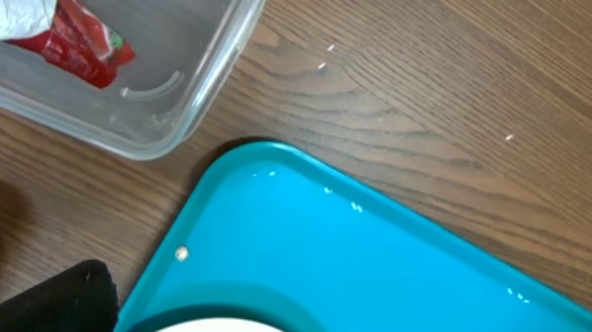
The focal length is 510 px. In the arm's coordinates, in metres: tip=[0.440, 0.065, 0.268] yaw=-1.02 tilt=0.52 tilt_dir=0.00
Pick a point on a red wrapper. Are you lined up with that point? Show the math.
Red wrapper: at (81, 46)
Spot straight below the gripper: (247, 150)
Offset right in the picture ≈ -0.097 m
Offset up in the picture ≈ 0.065 m
Picture right, in the arm's axes = (cos(yaw), sin(yaw)) = (cos(-1.02), sin(-1.02)) = (0.523, -0.852)
Picture up, in the arm's axes = (-sin(yaw), cos(yaw)) = (0.852, 0.523)
Move = offset right × picture right + offset up × picture up = -0.097 × (0.523, -0.852) + 0.065 × (0.852, 0.523) = (0.005, 0.117) m
Goal = tip + move = (0.440, 0.065) + (0.005, 0.117) = (0.445, 0.182) m
Distance to move = √(0.005² + 0.117²) = 0.117 m
Lined up (within 0.02 m)? 0.117 ≥ 0.02, so no
